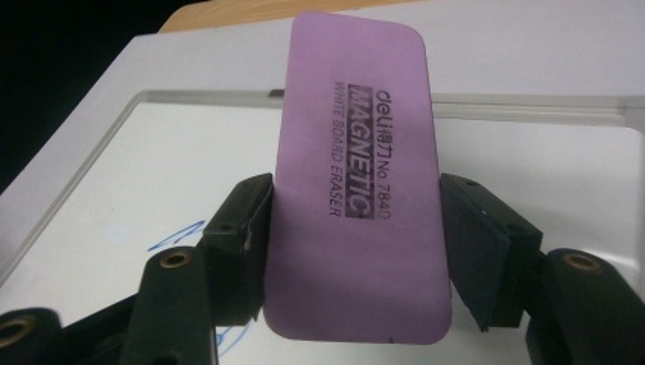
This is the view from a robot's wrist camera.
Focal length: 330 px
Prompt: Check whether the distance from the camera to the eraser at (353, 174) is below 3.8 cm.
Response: no

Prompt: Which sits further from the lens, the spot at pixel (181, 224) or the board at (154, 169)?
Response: board at (154, 169)

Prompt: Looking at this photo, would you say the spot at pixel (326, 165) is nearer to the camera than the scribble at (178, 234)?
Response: yes

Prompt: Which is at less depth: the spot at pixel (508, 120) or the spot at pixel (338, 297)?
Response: spot at pixel (338, 297)

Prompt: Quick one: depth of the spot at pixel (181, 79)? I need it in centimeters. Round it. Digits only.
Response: 38

